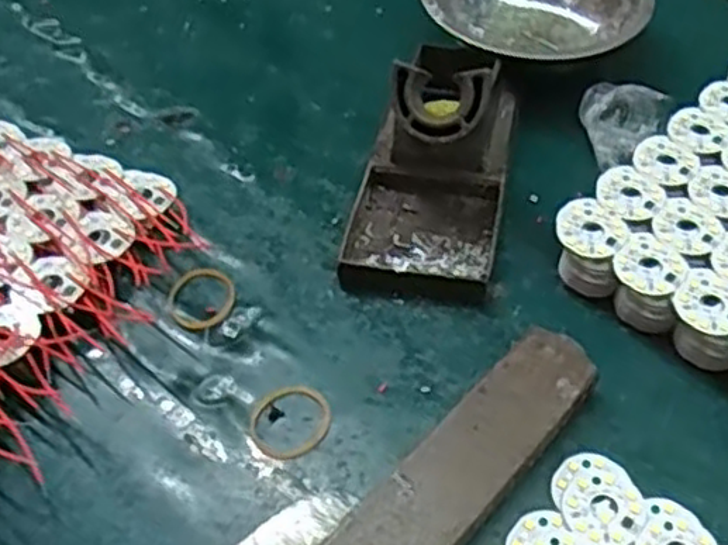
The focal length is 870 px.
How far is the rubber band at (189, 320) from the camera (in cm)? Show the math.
Opposite edges: (167, 299), (236, 299)
True size ≈ 3.1 cm
Size in pixels = 236 - 167 = 69 px
Depth = focal length × true size / size in pixels = 870 × 3.1 / 69 = 39.1 cm
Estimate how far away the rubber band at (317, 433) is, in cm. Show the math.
Opposite edges: (248, 422), (331, 422)
True size ≈ 3.3 cm
Size in pixels = 331 - 248 = 83 px
Depth = focal length × true size / size in pixels = 870 × 3.3 / 83 = 34.6 cm
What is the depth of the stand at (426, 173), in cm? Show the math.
Opposite edges: (450, 48), (410, 295)
True size ≈ 12.0 cm
Size in pixels = √((450 - 410)² + (295 - 48)²) = 250 px
Depth = focal length × true size / size in pixels = 870 × 12.0 / 250 = 41.8 cm
